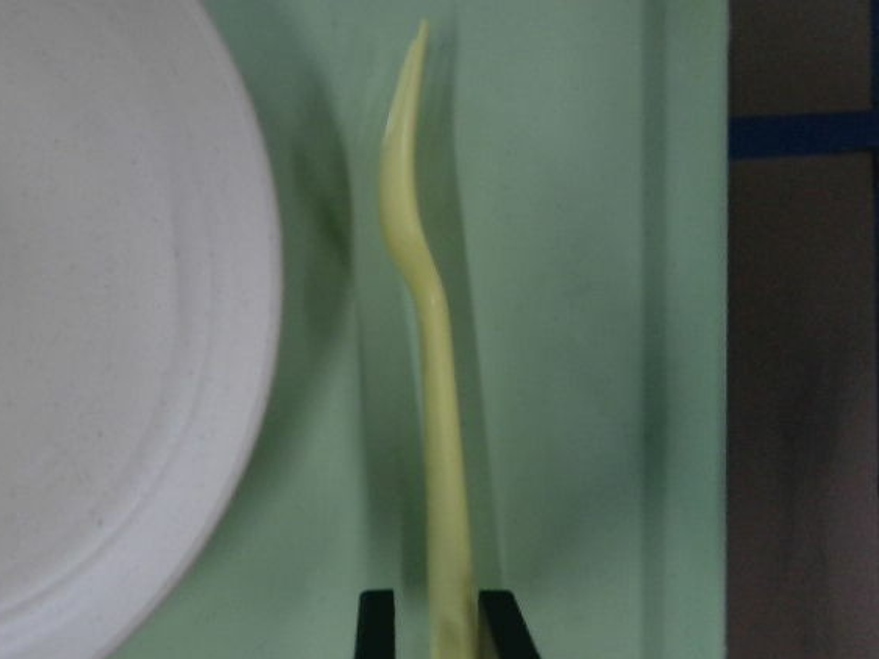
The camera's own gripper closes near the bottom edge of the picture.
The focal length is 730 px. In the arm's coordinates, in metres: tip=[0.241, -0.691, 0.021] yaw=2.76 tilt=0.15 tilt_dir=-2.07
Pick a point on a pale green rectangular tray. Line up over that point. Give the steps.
Pale green rectangular tray: at (572, 164)
Spot straight below the gripper: (436, 637)
Error right in the picture ≈ 0.036 m
Error up in the picture ≈ 0.109 m
Picture right, in the arm's axes = (cos(yaw), sin(yaw)) = (cos(2.76), sin(2.76)) = (-0.928, 0.372)
Picture up, in the arm's axes = (-sin(yaw), cos(yaw)) = (-0.372, -0.928)
Move = error right × picture right + error up × picture up = 0.036 × (-0.928, 0.372) + 0.109 × (-0.372, -0.928) = (-0.074, -0.088) m
Goal = tip + move = (0.241, -0.691) + (-0.074, -0.088) = (0.167, -0.779) m
Length of the move = √((-0.074)² + (-0.088)²) = 0.115 m
Lined up to begin with (within 0.02 m)? 0.115 ≥ 0.02, so no
